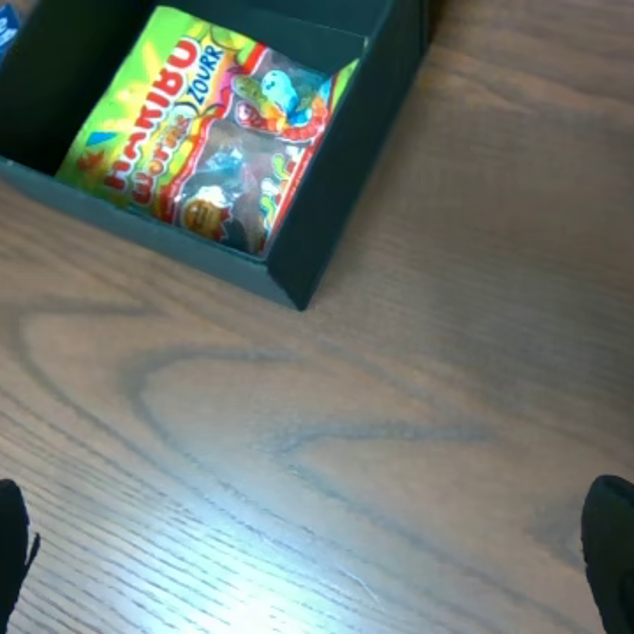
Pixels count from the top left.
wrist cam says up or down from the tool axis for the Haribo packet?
up
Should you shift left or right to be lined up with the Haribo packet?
left
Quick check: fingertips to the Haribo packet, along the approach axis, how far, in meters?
0.287
